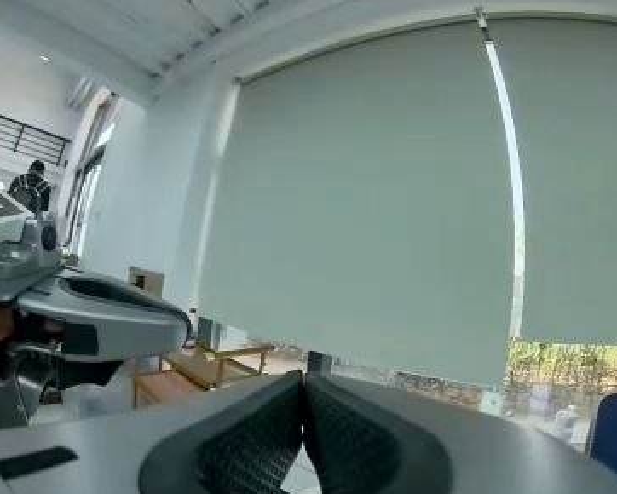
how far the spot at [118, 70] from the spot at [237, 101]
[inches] 60.3 in
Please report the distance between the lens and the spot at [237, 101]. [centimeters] 198.0 cm
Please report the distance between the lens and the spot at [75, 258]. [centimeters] 291.0 cm
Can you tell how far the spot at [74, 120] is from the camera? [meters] 4.156 m
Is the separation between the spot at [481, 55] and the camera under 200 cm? yes
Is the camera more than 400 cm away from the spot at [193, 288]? no
